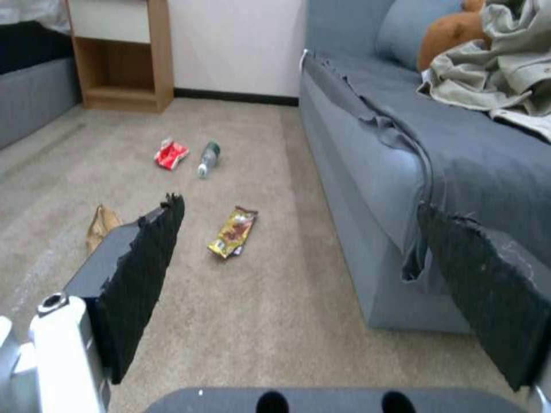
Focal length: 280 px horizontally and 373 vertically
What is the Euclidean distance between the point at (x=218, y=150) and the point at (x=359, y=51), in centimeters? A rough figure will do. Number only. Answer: 99
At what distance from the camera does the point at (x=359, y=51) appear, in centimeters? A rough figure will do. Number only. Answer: 160
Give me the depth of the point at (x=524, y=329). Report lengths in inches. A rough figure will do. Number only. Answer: 3
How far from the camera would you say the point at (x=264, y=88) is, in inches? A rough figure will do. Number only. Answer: 73
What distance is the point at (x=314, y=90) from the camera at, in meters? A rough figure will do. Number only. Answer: 1.15
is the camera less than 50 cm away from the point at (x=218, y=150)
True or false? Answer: false
